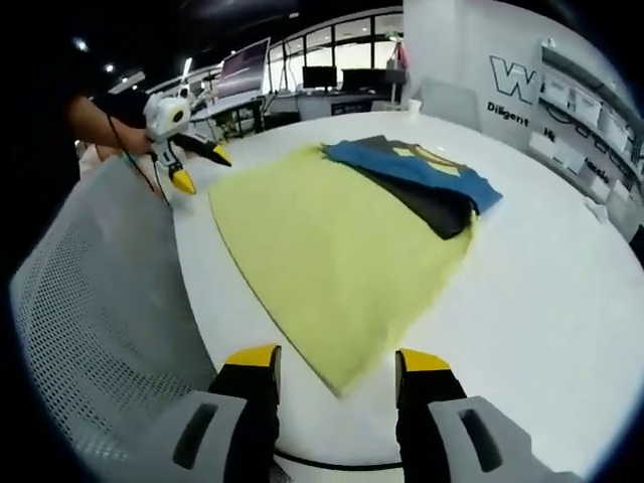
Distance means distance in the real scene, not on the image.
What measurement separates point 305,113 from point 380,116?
181.1cm

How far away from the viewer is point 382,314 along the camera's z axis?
15.2 cm

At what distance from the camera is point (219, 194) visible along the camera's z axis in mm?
299

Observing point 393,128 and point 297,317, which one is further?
point 393,128

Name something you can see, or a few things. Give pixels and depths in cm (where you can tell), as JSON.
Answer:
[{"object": "garment", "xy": [424, 176], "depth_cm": 29.1}, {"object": "yellow-green template cloth", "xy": [332, 235], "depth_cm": 21.5}, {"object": "round white table", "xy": [564, 293]}]

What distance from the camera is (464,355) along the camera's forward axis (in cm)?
12.2

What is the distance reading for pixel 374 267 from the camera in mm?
185

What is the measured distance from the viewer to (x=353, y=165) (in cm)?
33.3

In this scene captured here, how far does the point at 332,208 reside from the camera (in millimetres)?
250

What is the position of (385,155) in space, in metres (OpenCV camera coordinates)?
(0.095, -0.177, 0.355)

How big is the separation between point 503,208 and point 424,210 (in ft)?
0.543

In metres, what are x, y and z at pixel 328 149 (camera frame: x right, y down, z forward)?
(-0.010, -0.195, 0.372)

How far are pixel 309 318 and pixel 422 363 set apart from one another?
9.0 cm

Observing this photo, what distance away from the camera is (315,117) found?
2.048m

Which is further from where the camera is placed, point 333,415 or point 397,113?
point 397,113

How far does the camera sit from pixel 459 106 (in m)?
0.917

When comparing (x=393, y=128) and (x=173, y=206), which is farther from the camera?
(x=393, y=128)

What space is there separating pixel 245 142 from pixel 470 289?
637mm
